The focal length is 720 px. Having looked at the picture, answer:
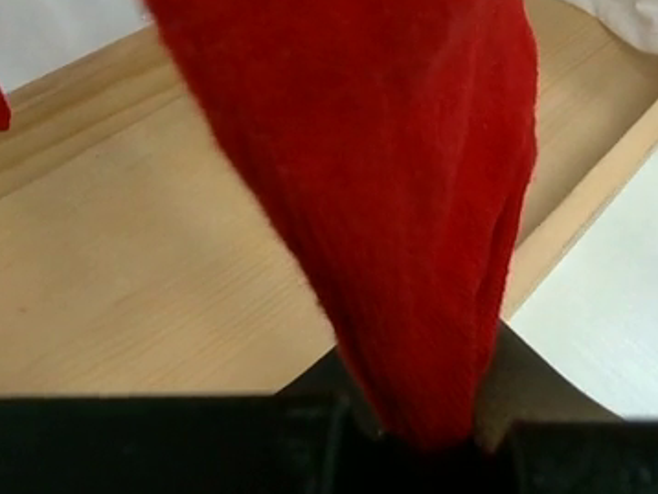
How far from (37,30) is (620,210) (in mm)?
367

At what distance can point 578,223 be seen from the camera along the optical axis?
35.0 centimetres

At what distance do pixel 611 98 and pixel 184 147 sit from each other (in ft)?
0.923

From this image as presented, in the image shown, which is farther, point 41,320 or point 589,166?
point 589,166

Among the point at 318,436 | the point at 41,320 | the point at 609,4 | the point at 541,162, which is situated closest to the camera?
the point at 318,436

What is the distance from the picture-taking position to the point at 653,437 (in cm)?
3.2

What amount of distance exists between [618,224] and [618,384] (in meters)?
0.104

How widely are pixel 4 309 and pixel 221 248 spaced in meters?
0.098

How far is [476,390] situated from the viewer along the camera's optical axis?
8.1 cm

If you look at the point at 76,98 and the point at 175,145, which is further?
the point at 175,145

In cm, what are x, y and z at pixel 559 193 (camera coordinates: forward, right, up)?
(41.7, 13.8, 3.2)

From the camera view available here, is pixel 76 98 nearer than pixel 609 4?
Yes

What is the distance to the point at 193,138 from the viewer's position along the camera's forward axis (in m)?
0.406

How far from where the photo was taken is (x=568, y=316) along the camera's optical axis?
1.241 feet

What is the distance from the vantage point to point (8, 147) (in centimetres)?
35.5

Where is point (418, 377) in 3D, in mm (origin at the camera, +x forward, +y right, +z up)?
(76, 9, -13)

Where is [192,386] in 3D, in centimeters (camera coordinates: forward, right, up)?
(33.6, -5.9, -6.1)

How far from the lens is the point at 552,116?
449mm

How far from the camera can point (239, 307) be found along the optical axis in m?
0.358

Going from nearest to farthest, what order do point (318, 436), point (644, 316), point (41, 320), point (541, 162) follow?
point (318, 436) < point (41, 320) < point (644, 316) < point (541, 162)

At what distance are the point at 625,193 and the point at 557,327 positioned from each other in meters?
0.114

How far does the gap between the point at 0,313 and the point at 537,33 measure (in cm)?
37.3

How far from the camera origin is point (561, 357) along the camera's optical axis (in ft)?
1.200
